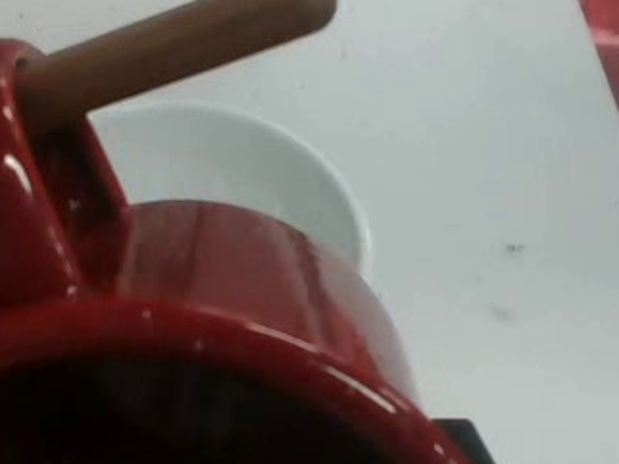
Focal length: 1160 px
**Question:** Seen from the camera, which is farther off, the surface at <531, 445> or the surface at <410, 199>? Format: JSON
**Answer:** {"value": "surface at <410, 199>"}

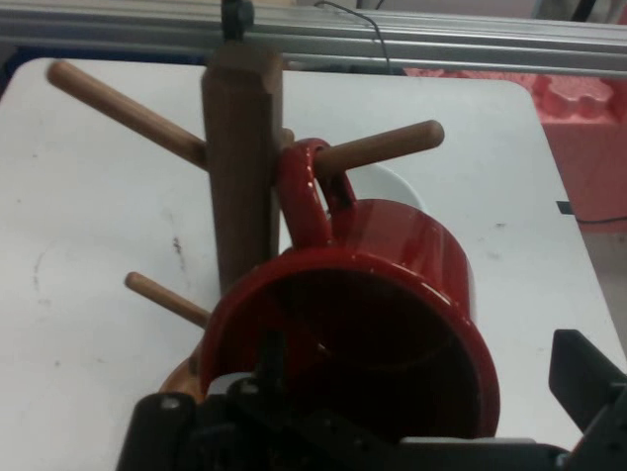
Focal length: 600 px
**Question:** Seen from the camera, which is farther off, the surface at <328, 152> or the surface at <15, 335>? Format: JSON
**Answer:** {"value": "surface at <15, 335>"}

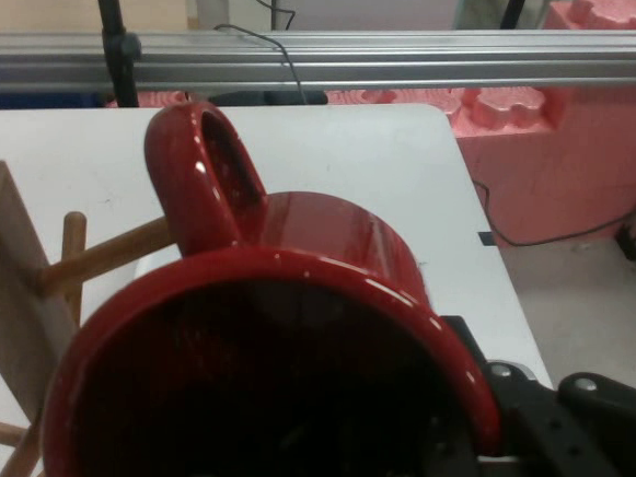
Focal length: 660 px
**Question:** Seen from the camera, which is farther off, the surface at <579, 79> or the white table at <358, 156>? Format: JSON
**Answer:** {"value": "surface at <579, 79>"}

